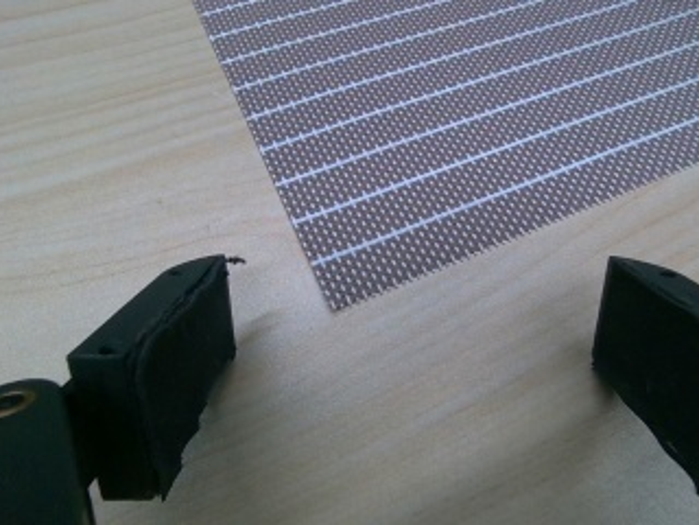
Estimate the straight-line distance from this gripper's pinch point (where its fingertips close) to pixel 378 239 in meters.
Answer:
0.016

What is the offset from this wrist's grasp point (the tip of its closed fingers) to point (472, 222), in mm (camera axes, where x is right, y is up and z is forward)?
(14, 17, 2)

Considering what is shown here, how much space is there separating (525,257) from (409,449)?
0.051 m

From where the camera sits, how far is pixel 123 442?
0.063m

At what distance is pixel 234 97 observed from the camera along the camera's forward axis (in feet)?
0.459

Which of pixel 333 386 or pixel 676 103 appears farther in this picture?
pixel 676 103

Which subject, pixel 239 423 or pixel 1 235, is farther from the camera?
pixel 1 235

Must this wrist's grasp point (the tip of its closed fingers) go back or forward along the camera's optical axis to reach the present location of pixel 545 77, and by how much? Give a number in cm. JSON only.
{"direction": "forward", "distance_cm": 2.5}

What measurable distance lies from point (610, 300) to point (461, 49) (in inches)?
3.84

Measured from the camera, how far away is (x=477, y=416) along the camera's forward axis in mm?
93

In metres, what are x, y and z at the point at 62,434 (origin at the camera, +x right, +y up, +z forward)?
(-0.031, -0.019, 0.054)

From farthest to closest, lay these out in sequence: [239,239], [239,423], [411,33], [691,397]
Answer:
[411,33] → [239,239] → [239,423] → [691,397]

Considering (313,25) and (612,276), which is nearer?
(612,276)

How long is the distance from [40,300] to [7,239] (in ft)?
0.070

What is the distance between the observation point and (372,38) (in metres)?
0.150

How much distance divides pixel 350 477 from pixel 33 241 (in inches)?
3.72

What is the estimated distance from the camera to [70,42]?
15.6 cm

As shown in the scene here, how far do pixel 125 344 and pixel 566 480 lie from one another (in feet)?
0.262

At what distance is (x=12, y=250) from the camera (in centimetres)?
11.8

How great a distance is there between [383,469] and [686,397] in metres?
0.053

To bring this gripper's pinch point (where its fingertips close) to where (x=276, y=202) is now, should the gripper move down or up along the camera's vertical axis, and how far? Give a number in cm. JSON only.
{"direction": "up", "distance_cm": 2.3}

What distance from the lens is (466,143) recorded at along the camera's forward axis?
127mm

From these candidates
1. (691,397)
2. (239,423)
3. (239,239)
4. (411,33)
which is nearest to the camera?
(691,397)

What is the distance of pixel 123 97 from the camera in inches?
5.60

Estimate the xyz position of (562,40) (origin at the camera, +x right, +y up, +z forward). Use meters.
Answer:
(0.067, 0.070, 0.146)

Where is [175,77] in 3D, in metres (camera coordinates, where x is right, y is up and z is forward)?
(-0.052, 0.056, 0.145)

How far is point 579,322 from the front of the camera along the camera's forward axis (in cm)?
10.1
